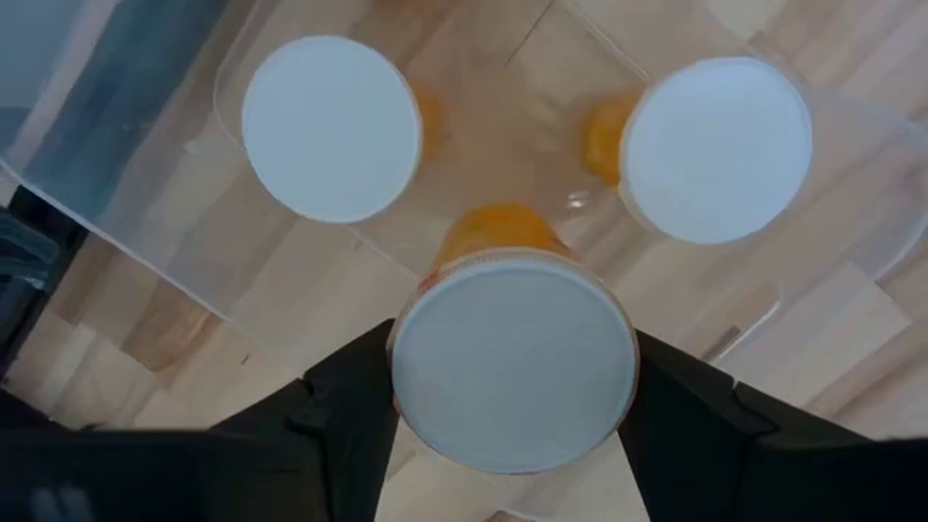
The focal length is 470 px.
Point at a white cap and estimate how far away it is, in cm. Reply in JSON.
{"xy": [511, 360], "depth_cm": 7.7}
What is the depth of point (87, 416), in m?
0.230
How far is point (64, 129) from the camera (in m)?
0.167
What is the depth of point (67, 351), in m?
0.218
